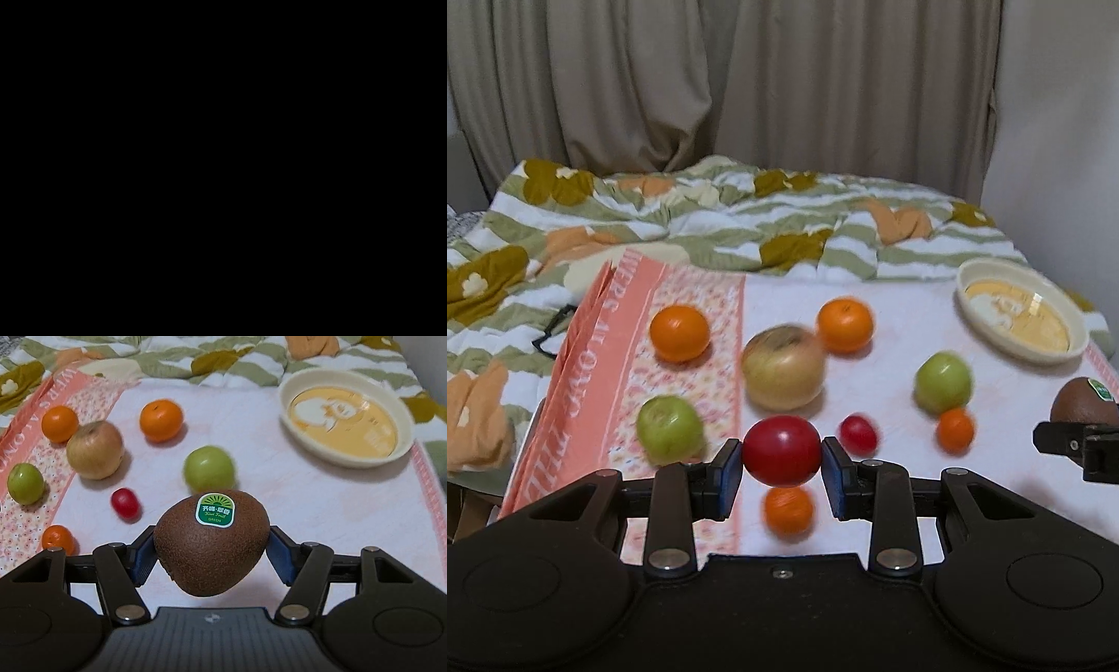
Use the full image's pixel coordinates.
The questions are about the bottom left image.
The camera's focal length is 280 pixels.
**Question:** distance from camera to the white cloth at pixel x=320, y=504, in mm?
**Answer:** 286 millimeters

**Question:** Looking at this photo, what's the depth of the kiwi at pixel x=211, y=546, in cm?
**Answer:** 11 centimeters

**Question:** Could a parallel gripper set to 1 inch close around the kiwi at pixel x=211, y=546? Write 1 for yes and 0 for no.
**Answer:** 0

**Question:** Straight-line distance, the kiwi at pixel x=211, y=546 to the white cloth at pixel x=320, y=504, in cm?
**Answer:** 21 centimeters

